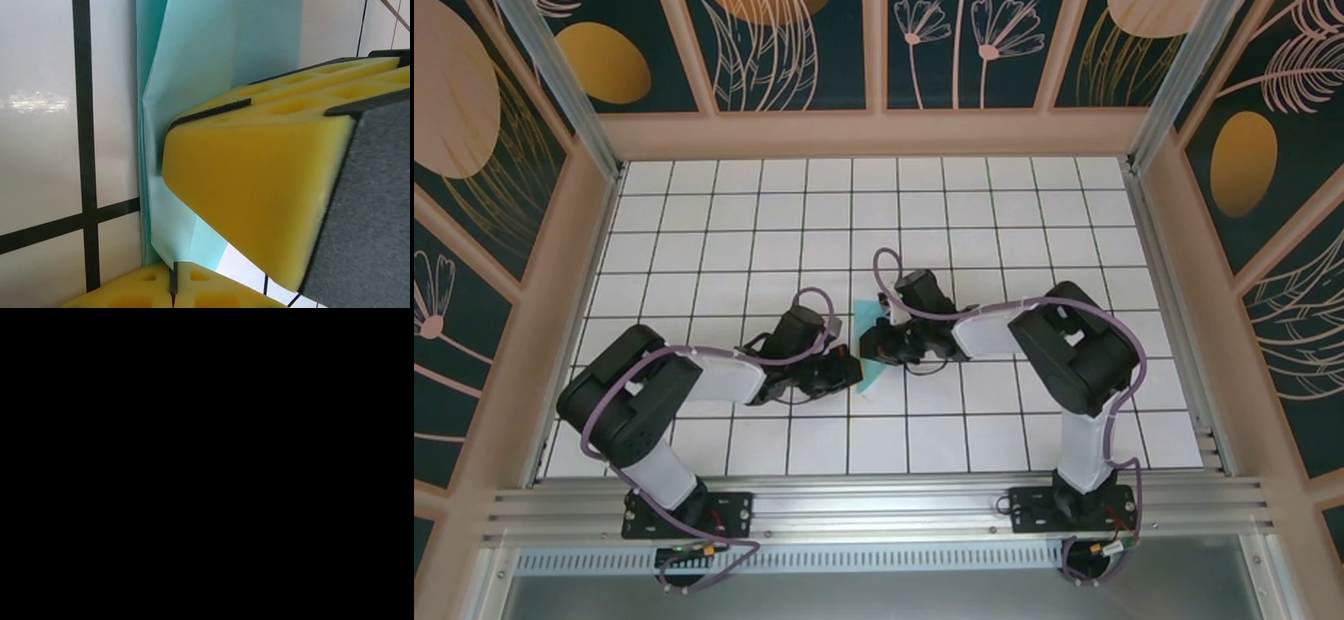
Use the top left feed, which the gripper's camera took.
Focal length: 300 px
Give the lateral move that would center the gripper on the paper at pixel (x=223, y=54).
Roughly 1.6cm right for the paper at pixel (x=223, y=54).

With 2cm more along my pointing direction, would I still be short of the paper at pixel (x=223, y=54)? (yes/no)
Yes.

